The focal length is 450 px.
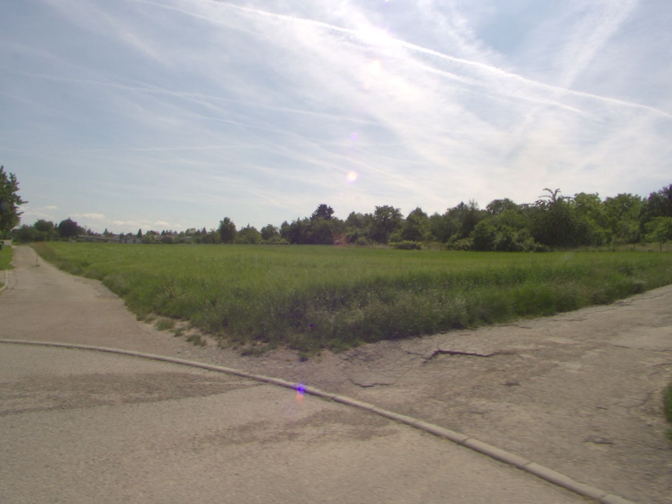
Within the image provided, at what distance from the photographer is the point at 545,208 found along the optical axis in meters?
68.3

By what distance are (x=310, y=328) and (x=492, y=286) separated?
5.32m

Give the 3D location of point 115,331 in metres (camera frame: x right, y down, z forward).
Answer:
(-4.19, 1.45, 8.35)

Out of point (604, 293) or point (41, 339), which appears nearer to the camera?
point (41, 339)

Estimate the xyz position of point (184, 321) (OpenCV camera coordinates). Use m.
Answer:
(-3.18, 1.41, 9.26)

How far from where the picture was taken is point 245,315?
26.0 feet

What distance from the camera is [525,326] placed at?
8090 mm

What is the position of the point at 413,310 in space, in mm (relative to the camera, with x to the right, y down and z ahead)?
(1284, 936, 7456)

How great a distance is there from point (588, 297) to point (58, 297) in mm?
15477

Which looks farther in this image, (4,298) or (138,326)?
(4,298)

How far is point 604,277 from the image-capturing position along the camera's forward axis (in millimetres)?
12764

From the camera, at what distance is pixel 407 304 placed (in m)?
7.53

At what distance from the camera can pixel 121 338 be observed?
7635 millimetres

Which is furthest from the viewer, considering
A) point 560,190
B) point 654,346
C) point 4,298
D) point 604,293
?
point 560,190

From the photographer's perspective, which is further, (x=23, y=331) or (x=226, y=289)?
(x=226, y=289)

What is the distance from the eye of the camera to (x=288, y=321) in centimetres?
732

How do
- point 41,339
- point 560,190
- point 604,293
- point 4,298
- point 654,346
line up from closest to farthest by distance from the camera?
point 654,346, point 41,339, point 604,293, point 4,298, point 560,190

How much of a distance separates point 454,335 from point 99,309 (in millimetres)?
9234

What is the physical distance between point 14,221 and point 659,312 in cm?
7160

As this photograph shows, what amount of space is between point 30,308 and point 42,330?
402 cm

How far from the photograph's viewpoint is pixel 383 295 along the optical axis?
827cm

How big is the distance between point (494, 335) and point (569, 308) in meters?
4.02

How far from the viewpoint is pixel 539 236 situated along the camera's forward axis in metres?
67.5
